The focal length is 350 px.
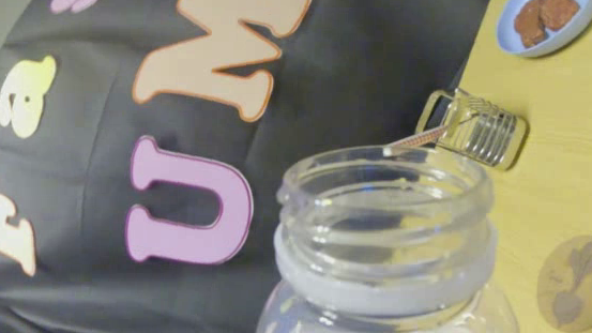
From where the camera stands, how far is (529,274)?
252 mm

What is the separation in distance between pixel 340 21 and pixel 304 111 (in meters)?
0.231

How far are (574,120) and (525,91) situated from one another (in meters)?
0.116

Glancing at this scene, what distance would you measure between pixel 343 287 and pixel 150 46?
0.789 m

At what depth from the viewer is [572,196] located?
241mm

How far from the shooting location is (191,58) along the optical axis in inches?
27.01

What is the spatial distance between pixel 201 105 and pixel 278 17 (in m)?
0.251

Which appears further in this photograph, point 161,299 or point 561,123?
point 161,299

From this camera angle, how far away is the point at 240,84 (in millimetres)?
692

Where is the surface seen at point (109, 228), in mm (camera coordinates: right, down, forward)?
(-452, 129, 745)

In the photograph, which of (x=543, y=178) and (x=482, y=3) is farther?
(x=482, y=3)

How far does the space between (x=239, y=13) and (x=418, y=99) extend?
0.432 m

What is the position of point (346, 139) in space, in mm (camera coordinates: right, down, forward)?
(98, -63, 708)

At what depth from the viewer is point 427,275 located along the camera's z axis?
2.25 inches

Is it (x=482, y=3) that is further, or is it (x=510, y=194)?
(x=482, y=3)

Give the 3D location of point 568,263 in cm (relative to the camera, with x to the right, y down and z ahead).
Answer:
(21.7, 7.9, 20.8)

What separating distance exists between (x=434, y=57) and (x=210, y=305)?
31.77 inches

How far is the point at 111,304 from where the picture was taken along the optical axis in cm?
76.7

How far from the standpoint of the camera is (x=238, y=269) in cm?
75.2

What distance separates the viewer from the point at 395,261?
5.8 cm

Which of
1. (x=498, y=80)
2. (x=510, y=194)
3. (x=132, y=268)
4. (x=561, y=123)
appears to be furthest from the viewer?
(x=132, y=268)

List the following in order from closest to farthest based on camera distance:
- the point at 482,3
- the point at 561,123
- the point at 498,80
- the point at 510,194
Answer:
the point at 561,123, the point at 510,194, the point at 498,80, the point at 482,3

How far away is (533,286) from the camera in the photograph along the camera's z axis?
0.782 ft
